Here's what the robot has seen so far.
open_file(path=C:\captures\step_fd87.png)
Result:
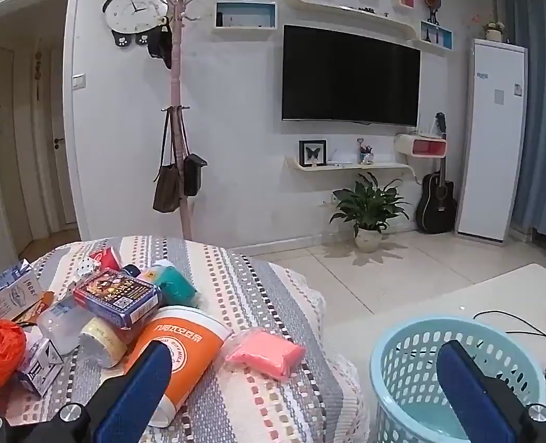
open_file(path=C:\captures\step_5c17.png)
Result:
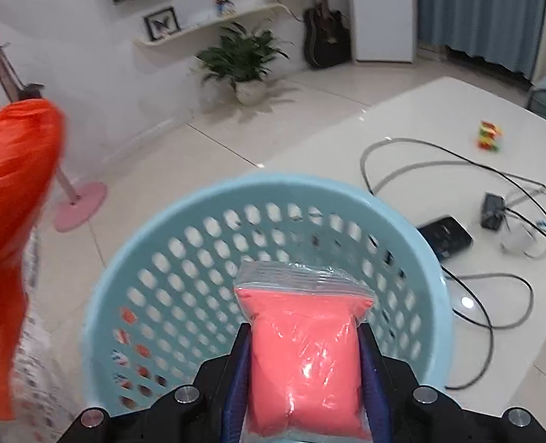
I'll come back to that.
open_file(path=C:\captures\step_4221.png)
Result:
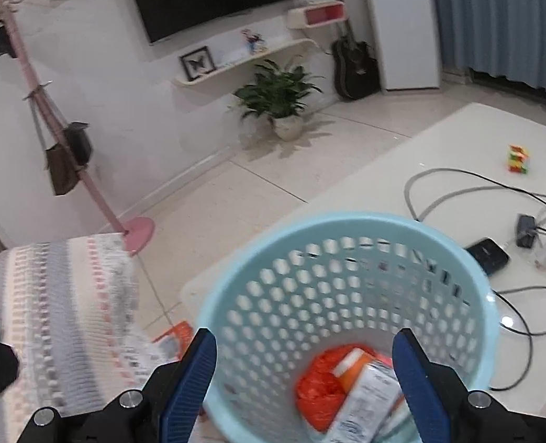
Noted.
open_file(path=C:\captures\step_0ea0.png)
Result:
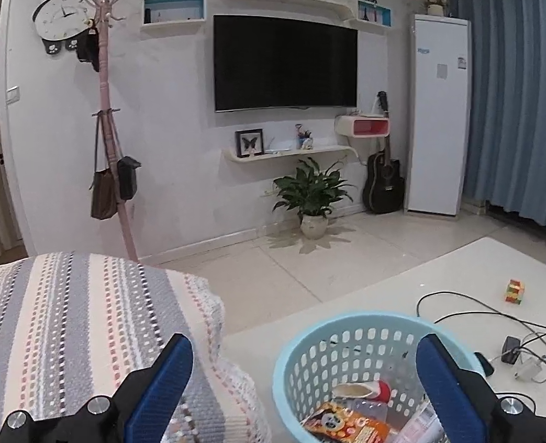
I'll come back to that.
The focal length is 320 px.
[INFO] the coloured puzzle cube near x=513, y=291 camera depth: 0.8 m
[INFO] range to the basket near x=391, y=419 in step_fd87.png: 0.3 m
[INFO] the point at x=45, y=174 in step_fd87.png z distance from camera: 2.7 m
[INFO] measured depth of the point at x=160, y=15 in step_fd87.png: 1.5 m
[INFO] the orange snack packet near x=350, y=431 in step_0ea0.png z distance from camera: 0.3 m
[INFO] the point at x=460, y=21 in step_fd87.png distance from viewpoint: 2.1 m
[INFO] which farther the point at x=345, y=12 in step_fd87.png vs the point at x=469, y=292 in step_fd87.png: the point at x=345, y=12 in step_fd87.png
